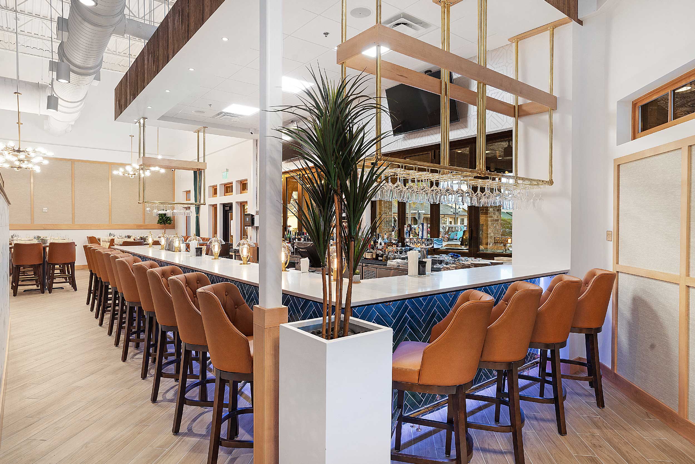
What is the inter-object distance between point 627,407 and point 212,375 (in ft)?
12.4

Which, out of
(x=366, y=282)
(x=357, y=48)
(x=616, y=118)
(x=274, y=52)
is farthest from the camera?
(x=616, y=118)

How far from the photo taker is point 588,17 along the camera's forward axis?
4344mm

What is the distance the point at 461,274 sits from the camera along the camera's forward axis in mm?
3861

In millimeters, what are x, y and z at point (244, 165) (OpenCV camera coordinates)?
(-2985, -1918, 11867)

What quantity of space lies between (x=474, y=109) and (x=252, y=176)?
7142mm

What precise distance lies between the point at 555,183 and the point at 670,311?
171 cm

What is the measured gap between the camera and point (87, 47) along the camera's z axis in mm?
5484

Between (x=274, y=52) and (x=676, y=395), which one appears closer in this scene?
(x=274, y=52)

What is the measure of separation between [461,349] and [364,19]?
365 centimetres

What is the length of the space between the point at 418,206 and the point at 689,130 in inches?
163

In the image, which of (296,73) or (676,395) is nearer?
(676,395)

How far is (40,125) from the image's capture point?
42.2ft

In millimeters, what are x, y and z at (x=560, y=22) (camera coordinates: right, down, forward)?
(2257, -2215, 4344)

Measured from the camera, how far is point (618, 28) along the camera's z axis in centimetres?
407

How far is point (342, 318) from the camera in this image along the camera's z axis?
2551 millimetres

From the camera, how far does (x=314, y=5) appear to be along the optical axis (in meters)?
4.02

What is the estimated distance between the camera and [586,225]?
4.39m

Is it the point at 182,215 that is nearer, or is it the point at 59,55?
the point at 59,55

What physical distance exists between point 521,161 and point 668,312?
2.22 meters

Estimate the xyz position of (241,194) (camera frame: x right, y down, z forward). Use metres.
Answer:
(-3.14, -1.09, 12.11)

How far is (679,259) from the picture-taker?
3174 millimetres

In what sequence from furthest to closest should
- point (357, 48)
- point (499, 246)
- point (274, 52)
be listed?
1. point (499, 246)
2. point (357, 48)
3. point (274, 52)
